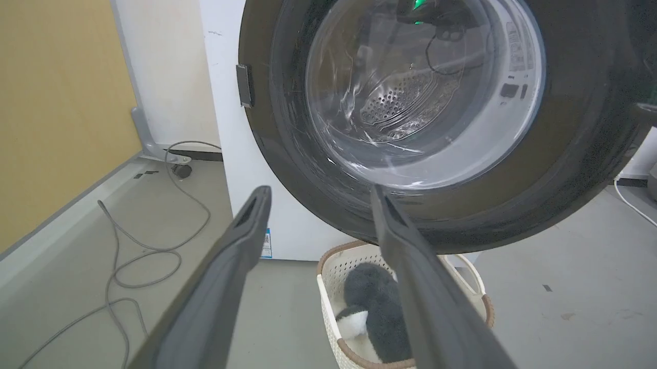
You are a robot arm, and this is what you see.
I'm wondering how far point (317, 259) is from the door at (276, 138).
14.1 in
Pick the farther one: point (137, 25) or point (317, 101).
point (137, 25)
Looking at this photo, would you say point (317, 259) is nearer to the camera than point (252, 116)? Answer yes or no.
no
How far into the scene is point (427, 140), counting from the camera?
19.1 in
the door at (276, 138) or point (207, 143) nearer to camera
the door at (276, 138)
